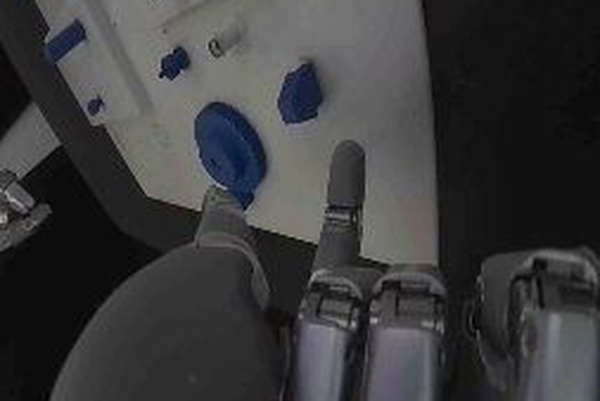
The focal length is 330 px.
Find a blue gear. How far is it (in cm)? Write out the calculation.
Position in the image: (231, 150)
Opposite edges: (196, 116), (260, 180)
Apparent span = √((260 − 196)² + (180 − 116)²) = 91 px
True span ≈ 6.1 cm
Depth = focal length × true span ÷ apparent span = 330 × 6.1 ÷ 91 = 22.1 cm
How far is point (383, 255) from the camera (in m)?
0.21
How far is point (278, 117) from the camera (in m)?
0.20
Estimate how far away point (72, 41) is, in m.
0.23
